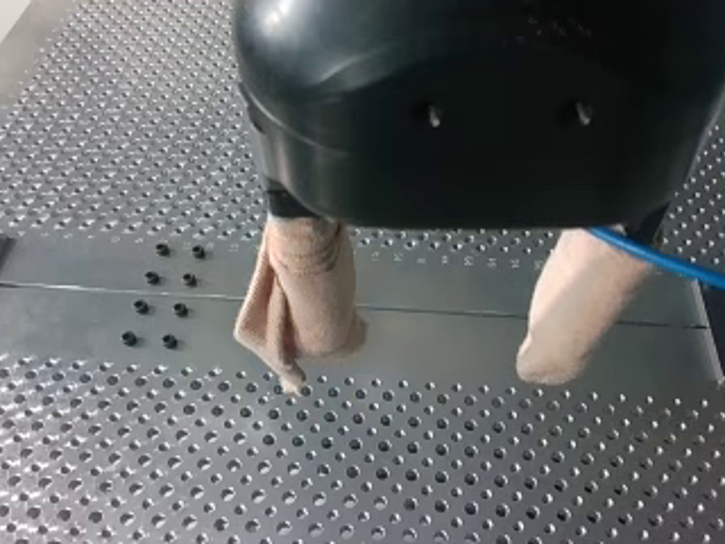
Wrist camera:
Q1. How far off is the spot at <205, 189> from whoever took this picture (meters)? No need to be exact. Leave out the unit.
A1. 0.65

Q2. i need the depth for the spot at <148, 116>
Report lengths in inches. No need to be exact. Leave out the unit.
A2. 28

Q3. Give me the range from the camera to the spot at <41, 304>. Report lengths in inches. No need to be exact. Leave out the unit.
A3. 22

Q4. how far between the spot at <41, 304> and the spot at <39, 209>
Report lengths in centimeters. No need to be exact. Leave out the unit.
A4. 11

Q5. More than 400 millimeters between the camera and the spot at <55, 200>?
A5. Yes

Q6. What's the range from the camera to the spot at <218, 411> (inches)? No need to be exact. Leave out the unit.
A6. 20

